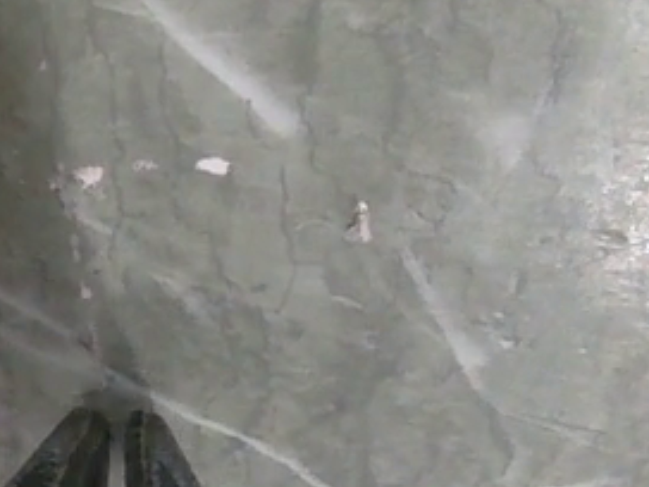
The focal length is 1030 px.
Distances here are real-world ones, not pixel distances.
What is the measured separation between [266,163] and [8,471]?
0.062 meters

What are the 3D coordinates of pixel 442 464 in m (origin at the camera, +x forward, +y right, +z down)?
(0.154, 0.017, 0.032)

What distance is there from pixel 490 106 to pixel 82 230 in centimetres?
5.4

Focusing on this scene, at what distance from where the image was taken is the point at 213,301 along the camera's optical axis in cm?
14.0

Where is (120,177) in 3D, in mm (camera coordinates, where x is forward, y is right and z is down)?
(131, -26, -8)

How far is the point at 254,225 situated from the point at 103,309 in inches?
0.95

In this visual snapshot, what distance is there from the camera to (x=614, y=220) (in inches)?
5.49

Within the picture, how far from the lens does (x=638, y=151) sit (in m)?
0.135

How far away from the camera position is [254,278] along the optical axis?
139 mm

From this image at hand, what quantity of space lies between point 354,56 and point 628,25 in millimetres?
32

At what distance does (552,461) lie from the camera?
15.6cm

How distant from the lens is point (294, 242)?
137mm

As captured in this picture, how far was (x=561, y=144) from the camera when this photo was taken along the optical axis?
0.440 ft

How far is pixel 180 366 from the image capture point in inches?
5.67

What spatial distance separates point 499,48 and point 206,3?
35 millimetres

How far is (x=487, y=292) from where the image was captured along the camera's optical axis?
14.2 cm

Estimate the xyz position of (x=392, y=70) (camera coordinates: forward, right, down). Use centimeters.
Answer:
(12.8, 0.8, -2.1)

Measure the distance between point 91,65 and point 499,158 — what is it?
0.052 meters
